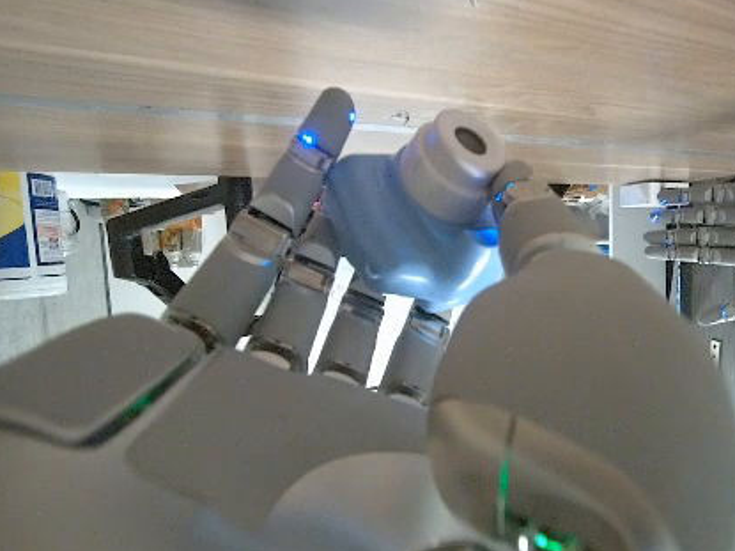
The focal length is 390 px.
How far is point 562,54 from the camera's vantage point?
0.22 m

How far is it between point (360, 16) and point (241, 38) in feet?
0.20

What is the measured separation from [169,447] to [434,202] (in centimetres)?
9.3

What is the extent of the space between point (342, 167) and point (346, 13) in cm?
9.1

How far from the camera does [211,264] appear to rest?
11.0 centimetres

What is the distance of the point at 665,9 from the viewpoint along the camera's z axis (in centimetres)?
17.7

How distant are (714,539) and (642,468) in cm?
1.2

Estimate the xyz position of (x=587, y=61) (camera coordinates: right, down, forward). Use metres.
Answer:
(0.137, -0.123, 0.230)

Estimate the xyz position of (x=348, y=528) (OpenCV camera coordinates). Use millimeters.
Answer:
(-2, 33, 55)

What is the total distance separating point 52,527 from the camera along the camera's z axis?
0.05 m

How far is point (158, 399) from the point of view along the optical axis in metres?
0.07

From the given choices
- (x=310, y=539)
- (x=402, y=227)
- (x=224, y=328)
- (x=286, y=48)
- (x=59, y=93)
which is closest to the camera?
(x=310, y=539)

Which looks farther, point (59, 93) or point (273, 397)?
point (59, 93)

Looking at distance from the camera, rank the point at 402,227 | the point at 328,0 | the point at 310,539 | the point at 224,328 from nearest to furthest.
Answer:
the point at 310,539, the point at 224,328, the point at 402,227, the point at 328,0

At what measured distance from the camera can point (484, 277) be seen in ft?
0.42

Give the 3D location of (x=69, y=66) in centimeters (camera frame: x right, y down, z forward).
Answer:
(-15.9, -10.5, 23.4)

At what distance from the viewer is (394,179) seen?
0.427ft

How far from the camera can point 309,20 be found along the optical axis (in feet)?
0.63

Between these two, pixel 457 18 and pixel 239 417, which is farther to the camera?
pixel 457 18

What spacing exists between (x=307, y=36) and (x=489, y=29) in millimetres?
93

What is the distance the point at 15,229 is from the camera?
2.207 feet

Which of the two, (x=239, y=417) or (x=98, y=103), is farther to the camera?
(x=98, y=103)

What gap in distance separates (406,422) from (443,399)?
14 millimetres
